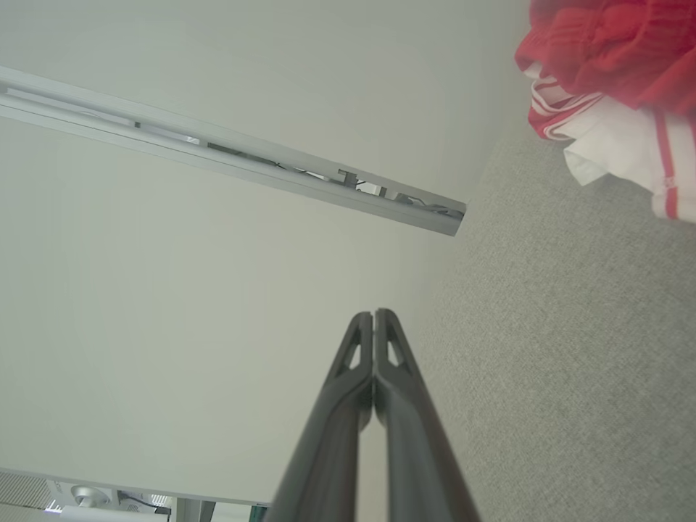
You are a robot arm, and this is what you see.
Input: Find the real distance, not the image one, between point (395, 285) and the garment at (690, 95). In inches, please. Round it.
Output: 24
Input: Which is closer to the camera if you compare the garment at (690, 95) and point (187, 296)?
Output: garment at (690, 95)
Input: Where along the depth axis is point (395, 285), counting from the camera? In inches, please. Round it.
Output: 29
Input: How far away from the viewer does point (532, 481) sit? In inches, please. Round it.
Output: 8
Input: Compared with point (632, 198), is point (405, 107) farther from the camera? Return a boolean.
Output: True
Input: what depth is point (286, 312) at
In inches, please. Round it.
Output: 30
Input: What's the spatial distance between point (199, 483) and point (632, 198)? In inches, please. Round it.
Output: 44
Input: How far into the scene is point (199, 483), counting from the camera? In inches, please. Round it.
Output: 36
